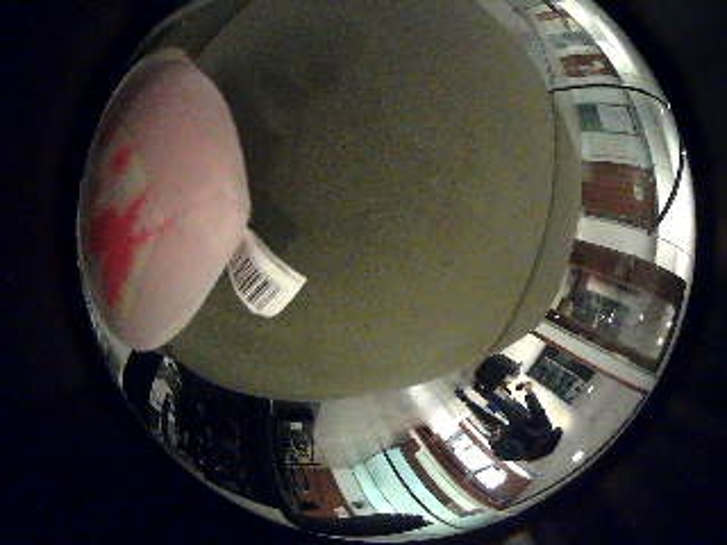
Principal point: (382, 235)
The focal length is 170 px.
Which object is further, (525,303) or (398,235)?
(525,303)

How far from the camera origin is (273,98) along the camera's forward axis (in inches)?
2.91

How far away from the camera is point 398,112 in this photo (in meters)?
0.107

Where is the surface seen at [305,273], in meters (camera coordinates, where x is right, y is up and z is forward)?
(-0.054, -0.027, 0.106)

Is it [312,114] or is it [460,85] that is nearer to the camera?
[312,114]

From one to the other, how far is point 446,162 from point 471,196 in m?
0.044

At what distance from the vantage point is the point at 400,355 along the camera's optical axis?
164 millimetres

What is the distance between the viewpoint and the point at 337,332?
12.6 centimetres

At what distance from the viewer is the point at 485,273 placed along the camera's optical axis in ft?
0.621

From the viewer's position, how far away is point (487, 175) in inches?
6.10

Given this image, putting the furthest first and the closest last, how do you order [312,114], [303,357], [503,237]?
[503,237] > [303,357] > [312,114]

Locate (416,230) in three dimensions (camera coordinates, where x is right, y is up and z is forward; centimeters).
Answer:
(2.5, 0.2, 13.3)

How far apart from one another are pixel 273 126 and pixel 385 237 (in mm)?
105

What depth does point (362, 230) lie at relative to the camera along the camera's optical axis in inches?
4.56

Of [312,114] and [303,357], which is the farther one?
[303,357]

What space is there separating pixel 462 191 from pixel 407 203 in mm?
59

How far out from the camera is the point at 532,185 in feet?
0.673

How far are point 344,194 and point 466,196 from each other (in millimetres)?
111

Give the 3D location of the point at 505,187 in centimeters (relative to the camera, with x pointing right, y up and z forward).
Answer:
(14.3, 5.4, 17.3)

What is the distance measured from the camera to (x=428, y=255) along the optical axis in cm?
14.4

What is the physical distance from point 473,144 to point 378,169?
0.337ft

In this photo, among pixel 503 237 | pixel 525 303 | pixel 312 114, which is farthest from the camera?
pixel 525 303

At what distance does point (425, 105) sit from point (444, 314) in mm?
205
